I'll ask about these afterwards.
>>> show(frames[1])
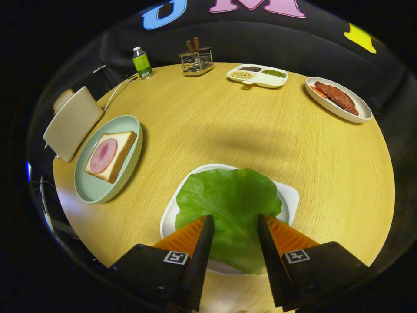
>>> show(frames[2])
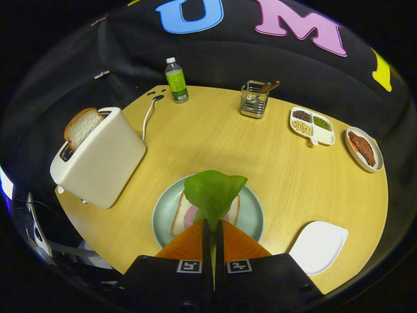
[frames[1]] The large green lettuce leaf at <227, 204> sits 5.8in from the camera.
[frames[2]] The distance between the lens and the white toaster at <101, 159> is 9.3in.
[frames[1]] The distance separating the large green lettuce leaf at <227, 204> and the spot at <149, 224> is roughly 4.7in.
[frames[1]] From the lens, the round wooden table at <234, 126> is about 9.2in away.
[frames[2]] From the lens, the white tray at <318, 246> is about 6.8in away.
